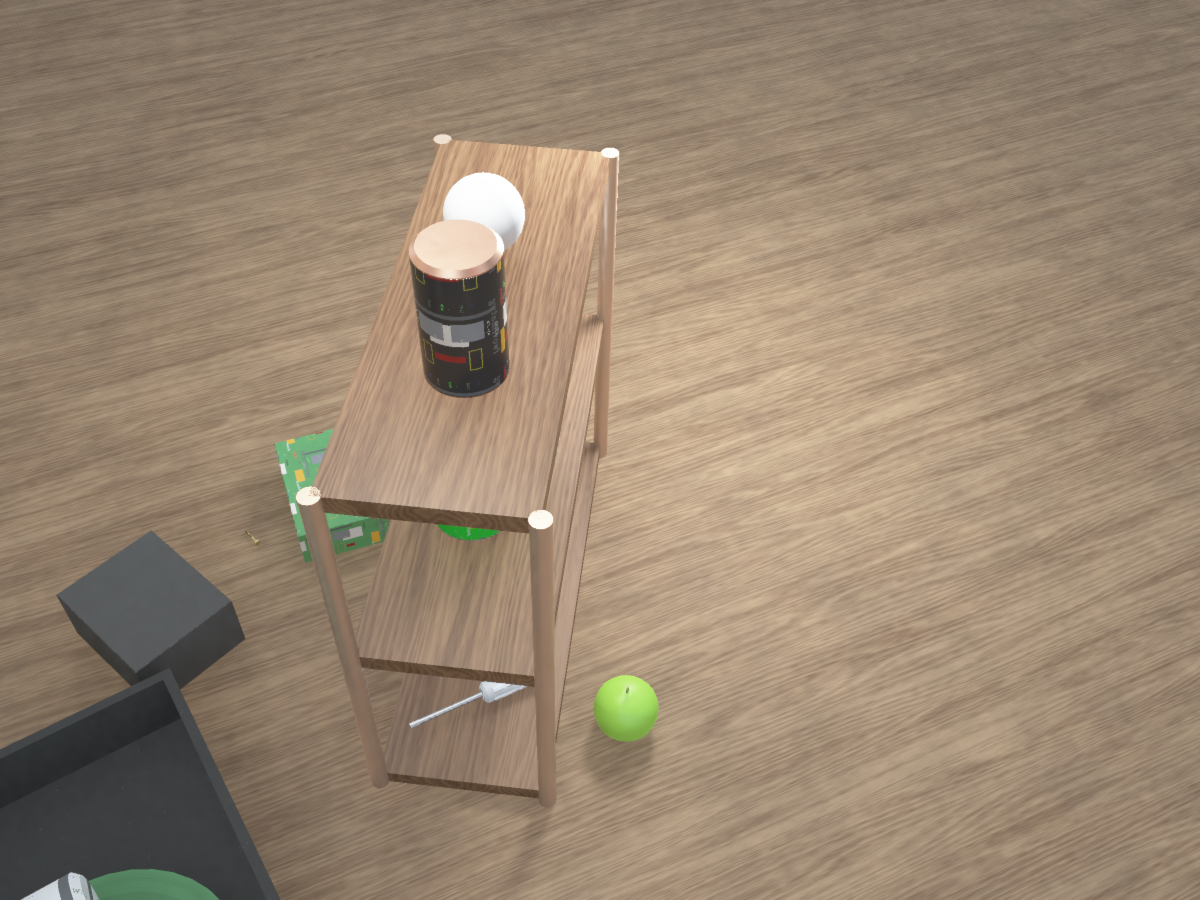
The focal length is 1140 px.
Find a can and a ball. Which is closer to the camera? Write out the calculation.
Can: at (461, 307), depth ≈ 79.3 cm
Ball: at (487, 205), depth ≈ 93.0 cm
Depths: 79.3 < 93.0
Closer: can
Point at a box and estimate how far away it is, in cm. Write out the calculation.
Pixel: (152, 613)
Opposite edges: (109, 559), (198, 674)
Apparent size = sqrt((198 - 109)^2 + (674 - 559)^2) = 145 px
True size ≈ 15.5 cm
Distance = focal length * true size / apparent size = 1140 * 15.5 / 145 = 121.9 cm
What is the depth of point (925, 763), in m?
1.132
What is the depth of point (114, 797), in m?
1.085
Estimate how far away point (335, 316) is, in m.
1.568
